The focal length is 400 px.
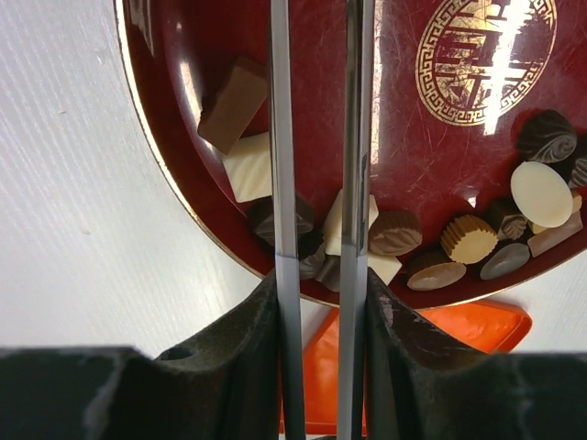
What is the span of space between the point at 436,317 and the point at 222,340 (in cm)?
25.1

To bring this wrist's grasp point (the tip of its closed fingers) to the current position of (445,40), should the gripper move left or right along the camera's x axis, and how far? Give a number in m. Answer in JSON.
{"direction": "right", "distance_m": 0.055}

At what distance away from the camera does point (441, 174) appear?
0.698 ft

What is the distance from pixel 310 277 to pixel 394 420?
0.502ft

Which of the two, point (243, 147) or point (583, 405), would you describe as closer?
point (583, 405)

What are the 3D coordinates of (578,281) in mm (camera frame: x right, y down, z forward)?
(238, 52, 309)

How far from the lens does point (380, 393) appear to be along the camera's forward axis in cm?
7.6

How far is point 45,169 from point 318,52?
128mm

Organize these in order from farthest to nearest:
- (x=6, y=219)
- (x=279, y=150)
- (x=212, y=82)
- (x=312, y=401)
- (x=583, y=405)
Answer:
(x=312, y=401) > (x=6, y=219) > (x=212, y=82) > (x=279, y=150) > (x=583, y=405)

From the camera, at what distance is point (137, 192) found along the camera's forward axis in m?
0.20

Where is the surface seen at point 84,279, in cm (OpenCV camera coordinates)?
(-11.1, 3.2, 22.1)

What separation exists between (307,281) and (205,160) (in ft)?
0.28

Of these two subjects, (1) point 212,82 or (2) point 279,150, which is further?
(1) point 212,82

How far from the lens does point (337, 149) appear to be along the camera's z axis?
193mm

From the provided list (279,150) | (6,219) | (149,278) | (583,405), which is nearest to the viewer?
(583,405)

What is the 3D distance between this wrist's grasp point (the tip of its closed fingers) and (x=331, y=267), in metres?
0.07

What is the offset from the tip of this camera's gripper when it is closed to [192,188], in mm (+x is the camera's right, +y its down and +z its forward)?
(-54, -32, 23)

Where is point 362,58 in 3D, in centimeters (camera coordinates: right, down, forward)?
(1.8, -4.1, 10.0)

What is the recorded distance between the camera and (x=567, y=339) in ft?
1.21

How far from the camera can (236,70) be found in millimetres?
147

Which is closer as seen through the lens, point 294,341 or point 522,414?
point 522,414

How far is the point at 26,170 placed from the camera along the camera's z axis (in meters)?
0.18

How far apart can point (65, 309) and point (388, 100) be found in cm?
20.7

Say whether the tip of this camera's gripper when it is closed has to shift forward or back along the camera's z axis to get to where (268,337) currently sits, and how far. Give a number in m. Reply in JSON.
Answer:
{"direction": "back", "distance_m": 0.066}

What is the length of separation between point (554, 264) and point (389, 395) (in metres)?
0.24

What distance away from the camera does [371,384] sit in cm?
9.0

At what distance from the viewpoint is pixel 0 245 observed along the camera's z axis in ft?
0.66
